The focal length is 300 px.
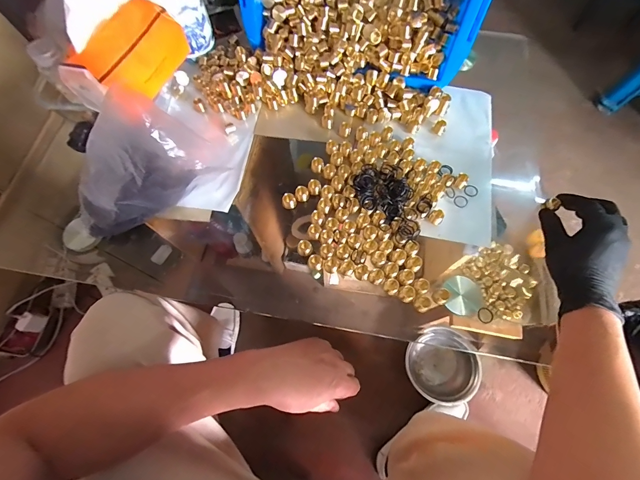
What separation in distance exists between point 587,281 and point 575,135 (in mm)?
1148

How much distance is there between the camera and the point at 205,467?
1.354 ft

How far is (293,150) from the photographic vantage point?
3.006 ft

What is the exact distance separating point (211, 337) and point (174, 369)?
0.35 meters

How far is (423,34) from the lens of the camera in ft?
1.52

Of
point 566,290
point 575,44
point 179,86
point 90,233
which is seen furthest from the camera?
point 575,44

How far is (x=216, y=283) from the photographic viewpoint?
93.2 cm

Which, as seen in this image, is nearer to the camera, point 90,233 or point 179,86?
point 90,233

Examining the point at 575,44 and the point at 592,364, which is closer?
the point at 592,364

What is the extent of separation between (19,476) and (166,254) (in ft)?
2.34

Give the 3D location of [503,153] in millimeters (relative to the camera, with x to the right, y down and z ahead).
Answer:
(725, -343, 1186)

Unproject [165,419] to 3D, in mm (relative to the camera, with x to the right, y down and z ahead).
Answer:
(-156, 181, 303)

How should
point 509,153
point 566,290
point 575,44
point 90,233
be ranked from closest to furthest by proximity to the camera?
point 566,290, point 90,233, point 509,153, point 575,44

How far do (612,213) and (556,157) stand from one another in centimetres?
95.7

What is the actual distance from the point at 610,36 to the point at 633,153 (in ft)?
1.96

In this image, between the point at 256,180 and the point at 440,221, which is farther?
the point at 256,180

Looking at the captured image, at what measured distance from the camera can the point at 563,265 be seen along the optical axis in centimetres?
38.3

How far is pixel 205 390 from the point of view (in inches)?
12.32

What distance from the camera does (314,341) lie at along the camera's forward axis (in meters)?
0.40

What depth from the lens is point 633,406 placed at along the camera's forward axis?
0.886 ft

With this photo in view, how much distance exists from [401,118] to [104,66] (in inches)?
16.57

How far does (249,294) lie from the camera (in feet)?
3.15

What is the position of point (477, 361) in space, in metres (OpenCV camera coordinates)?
(0.396, 0.306, 0.756)
